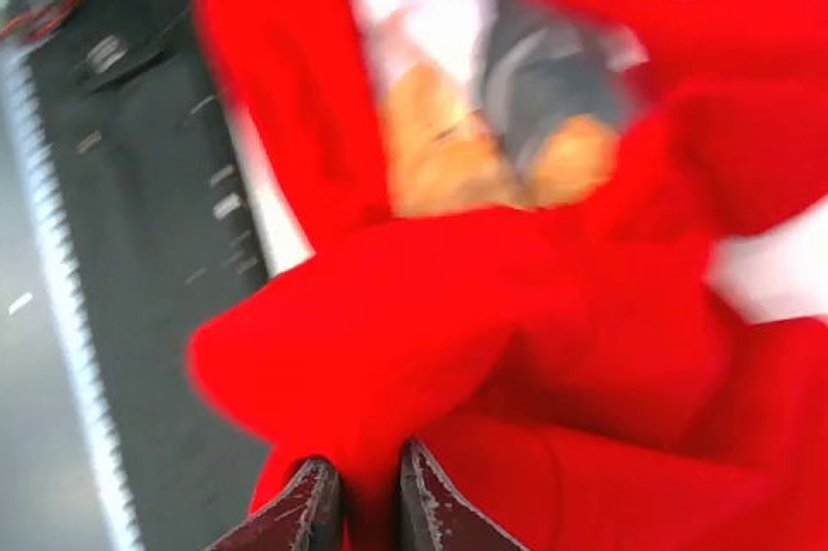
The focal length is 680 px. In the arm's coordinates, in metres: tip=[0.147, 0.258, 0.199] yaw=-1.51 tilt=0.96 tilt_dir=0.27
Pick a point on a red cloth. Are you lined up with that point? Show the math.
Red cloth: pixel (655, 438)
Going straight down, the gripper lands at: (373, 457)
Gap right in the picture ≈ 0.070 m
Gap up in the picture ≈ 0.001 m
Picture right, in the arm's axes = (cos(yaw), sin(yaw)) = (cos(-1.51), sin(-1.51)) = (0.061, -0.998)
Picture up, in the arm's axes = (-sin(yaw), cos(yaw)) = (0.998, 0.061)
Move = gap right · picture right + gap up · picture up = 0.070 · (0.061, -0.998) + 0.001 · (0.998, 0.061) = (0.005, -0.070) m
Goal = tip + move = (0.147, 0.258) + (0.005, -0.070) = (0.152, 0.188) m
Length of the move = √(0.005² + (-0.070)²) = 0.070 m
Lined up (within 0.02 m)? 0.070 ≥ 0.02, so no
